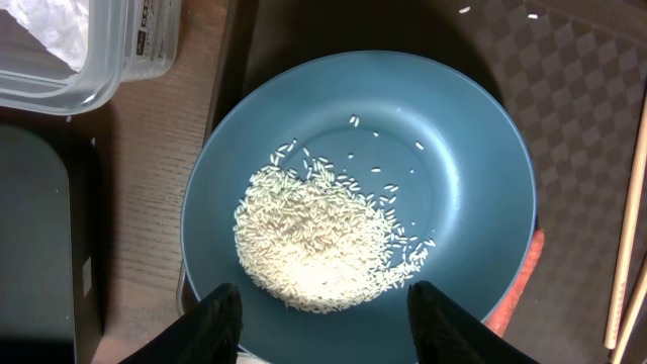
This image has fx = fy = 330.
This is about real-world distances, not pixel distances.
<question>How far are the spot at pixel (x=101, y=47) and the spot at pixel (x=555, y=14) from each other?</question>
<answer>Estimated: 24.9 cm.</answer>
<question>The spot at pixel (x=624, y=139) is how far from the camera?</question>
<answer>23.9 cm, roughly.</answer>
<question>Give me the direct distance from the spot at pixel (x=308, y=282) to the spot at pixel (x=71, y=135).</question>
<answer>Around 17.1 cm, point to point.</answer>
